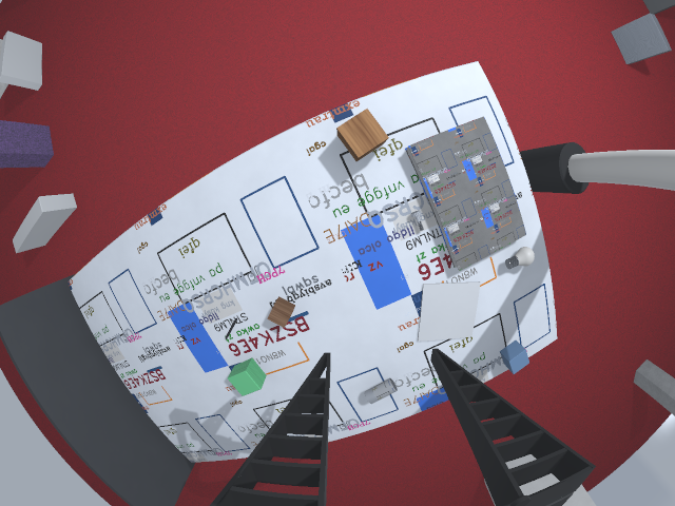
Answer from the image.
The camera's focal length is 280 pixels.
how much do we translate the arm in the plane at right angles to the fingers to target the cube at pixel <247, 376>
Use centimetres.

Jog 16.5 centimeters left and 19.1 centimeters down.

left shift needed to align gripper with the cube at pixel <282, 312>? Return a boolean.

True

State the gripper-frame displacement from the fingertips to the bolt at pixel <418, 219>. Use centimetres.

8.8 centimeters right, 4.8 centimeters up and 25.2 centimeters forward, gripper frame.

What translation of the gripper, in its own frame, lands the fingertips on the battery at pixel <381, 391> (centimetres)?

4.8 centimeters right, 22.8 centimeters down and 23.6 centimeters forward to reach the battery at pixel <381, 391>.

How far forward is the bulb at pixel <521, 258>, measured from the fingertips along where the gripper points (centimetres)?

About 23.4 centimeters.

Guess how far the block at pixel <362, 134> is from the lens. Use centimetres.

Around 32.1 centimeters.

Which direction, left or right, aligns the end effector with the bulb at pixel <521, 258>?

Right, judging by the image.

I need the offset from my fingertips to the book at pixel <468, 191> along my own left/right, up/down and forward/back axes. Use centimetres.

15.9 centimeters right, 9.1 centimeters up and 24.1 centimeters forward to get there.

